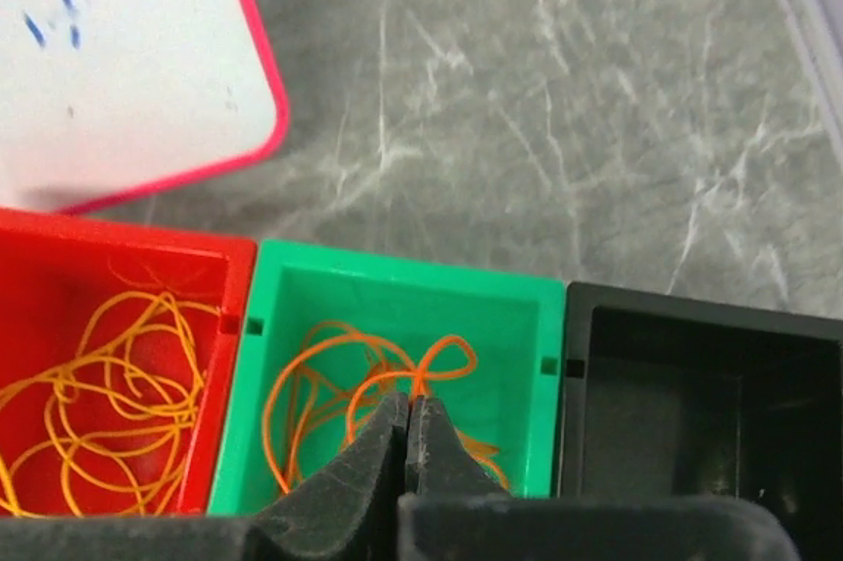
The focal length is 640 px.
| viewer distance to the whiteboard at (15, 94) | 25.7 cm. |
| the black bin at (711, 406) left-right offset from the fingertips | 14.1 cm right. |
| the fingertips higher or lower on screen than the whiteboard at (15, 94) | Lower. |
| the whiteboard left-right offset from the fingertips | 16.8 cm left. |
